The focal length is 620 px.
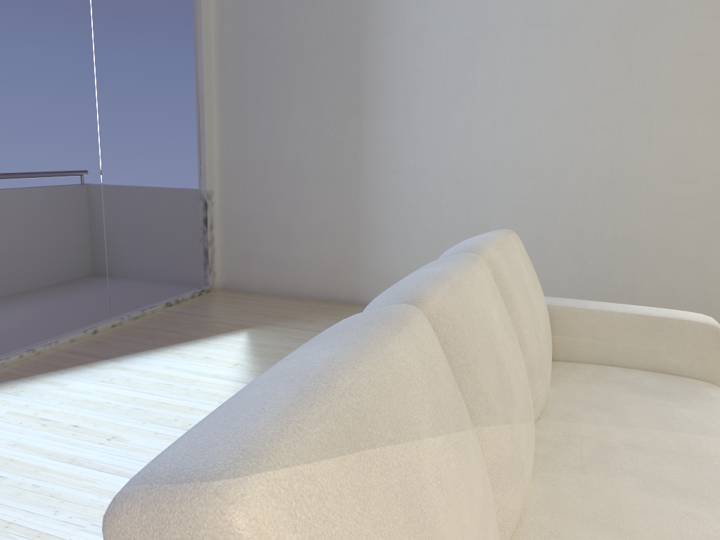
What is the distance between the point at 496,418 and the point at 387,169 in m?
3.21

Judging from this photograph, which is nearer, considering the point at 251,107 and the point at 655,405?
the point at 655,405

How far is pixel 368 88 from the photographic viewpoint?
4.18 m

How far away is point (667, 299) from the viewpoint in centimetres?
375

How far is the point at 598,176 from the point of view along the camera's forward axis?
377 cm

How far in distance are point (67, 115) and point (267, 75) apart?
4.90 ft

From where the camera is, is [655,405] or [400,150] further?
[400,150]

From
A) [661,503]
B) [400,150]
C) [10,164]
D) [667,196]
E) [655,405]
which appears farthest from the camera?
[400,150]

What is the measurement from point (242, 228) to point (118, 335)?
4.49ft

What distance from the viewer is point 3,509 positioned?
191 cm

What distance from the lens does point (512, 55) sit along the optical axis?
12.5 feet

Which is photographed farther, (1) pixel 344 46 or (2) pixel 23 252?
(1) pixel 344 46

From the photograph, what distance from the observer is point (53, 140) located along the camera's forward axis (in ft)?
10.9

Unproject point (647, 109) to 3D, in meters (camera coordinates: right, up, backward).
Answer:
(1.67, 0.93, -3.61)

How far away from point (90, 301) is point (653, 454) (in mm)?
3147

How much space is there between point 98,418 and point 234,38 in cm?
296

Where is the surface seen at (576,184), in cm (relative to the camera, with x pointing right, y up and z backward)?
(133, 52, -382)

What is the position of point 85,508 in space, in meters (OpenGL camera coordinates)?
(-0.84, -0.73, -1.92)

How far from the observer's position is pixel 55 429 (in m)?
2.44

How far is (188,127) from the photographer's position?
14.4 feet

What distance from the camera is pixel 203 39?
4.41 m

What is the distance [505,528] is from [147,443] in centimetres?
161

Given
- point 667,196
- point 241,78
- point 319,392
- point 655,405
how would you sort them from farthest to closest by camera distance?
point 241,78 > point 667,196 > point 655,405 > point 319,392
